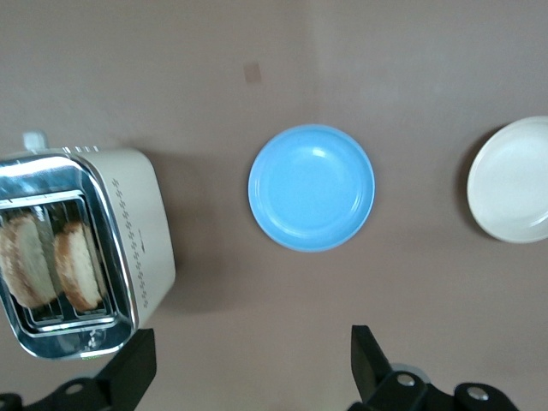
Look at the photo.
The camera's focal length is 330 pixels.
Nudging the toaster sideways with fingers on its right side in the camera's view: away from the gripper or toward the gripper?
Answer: Away from the gripper
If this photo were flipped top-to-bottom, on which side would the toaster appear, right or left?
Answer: Left
